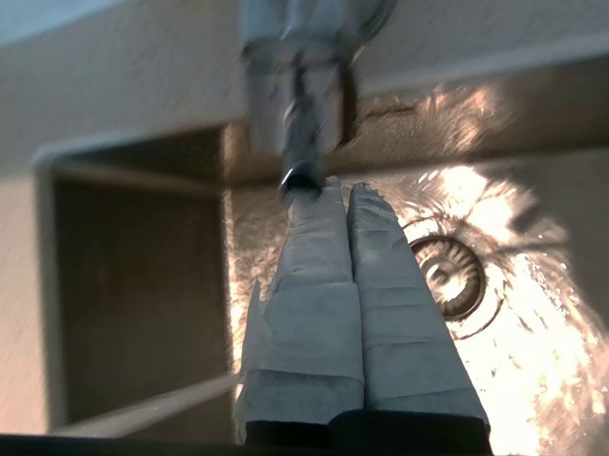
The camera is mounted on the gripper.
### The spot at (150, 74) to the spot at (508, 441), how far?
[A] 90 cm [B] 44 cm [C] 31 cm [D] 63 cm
B

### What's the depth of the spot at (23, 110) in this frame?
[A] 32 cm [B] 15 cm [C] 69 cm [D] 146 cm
A

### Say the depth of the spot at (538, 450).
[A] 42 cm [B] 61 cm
A

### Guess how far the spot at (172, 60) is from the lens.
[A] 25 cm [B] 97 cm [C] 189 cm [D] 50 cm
A

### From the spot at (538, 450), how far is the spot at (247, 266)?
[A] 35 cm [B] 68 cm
A

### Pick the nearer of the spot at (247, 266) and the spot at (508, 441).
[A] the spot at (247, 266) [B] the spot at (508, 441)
B

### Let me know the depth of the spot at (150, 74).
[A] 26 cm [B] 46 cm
A

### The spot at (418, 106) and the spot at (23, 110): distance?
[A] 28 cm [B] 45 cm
A

